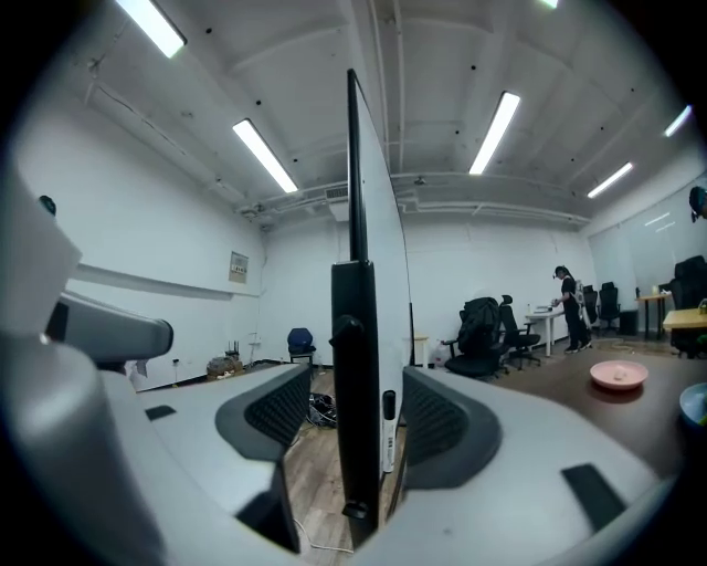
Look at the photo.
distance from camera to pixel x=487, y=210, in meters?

2.43 m

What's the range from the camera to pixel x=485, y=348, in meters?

1.52 m

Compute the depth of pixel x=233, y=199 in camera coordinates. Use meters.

2.42 m

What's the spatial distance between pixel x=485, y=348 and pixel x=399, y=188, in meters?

2.64 m

